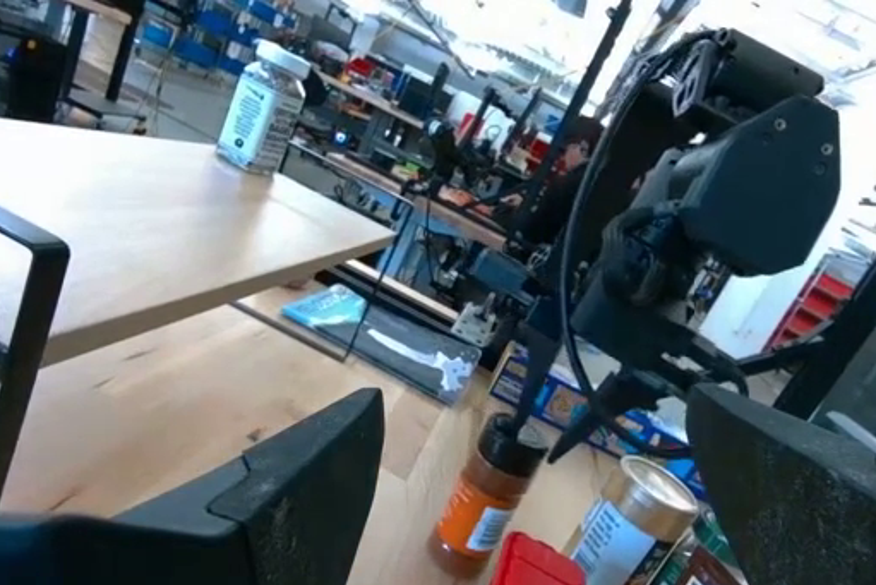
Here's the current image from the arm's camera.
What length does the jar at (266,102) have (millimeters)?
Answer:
105
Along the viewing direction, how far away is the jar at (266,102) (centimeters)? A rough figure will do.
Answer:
47
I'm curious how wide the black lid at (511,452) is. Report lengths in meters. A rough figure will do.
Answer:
0.04
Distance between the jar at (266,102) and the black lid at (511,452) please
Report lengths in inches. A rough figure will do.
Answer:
14
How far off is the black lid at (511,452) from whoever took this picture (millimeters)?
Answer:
355
